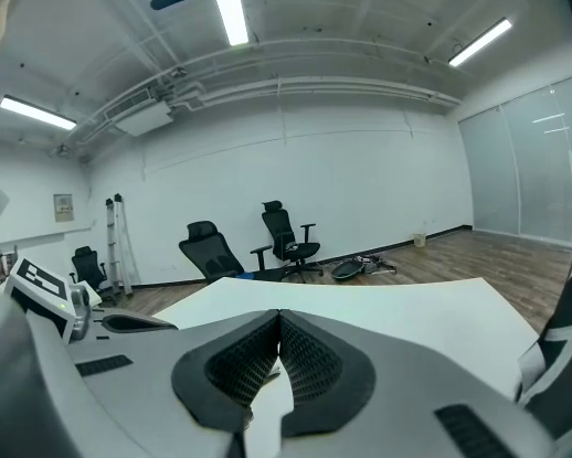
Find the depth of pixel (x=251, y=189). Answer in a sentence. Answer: The distance from the camera to pixel (x=251, y=189) is 2.4 meters.
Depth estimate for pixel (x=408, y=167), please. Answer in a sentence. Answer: The distance between the lens and pixel (x=408, y=167) is 2.5 meters.
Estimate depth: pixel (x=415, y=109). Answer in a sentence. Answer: Pixel (x=415, y=109) appears at a camera distance of 2.4 meters.
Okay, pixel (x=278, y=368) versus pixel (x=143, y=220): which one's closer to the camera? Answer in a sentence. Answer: Depth-wise, of pixel (x=278, y=368) and pixel (x=143, y=220), the nearer is pixel (x=278, y=368).
